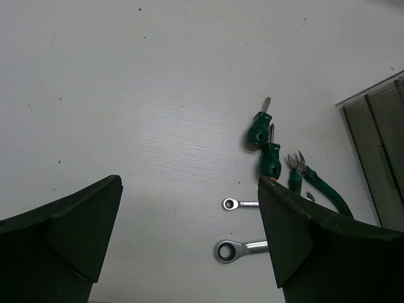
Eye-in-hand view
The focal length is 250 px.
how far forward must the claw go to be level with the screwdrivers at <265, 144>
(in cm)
17.8
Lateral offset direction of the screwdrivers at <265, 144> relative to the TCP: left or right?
right
